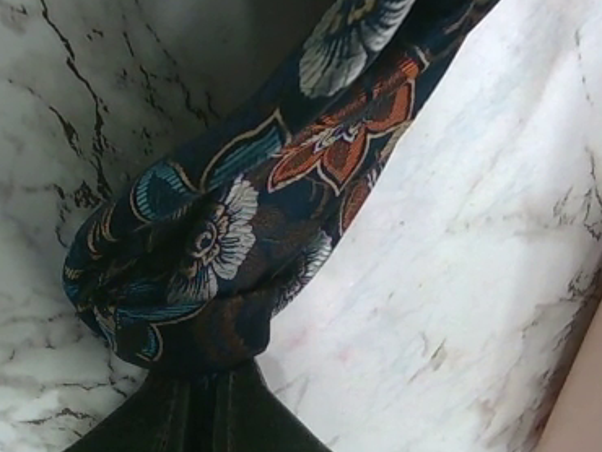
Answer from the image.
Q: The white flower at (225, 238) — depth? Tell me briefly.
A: Looks like 10.6 centimeters.
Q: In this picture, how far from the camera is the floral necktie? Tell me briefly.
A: Roughly 10.7 centimeters from the viewpoint.
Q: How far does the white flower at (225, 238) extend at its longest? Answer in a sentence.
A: My estimate is 2.2 centimeters.
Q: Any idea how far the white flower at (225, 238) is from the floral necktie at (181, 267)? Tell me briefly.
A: Roughly 0.9 centimeters in a straight line.
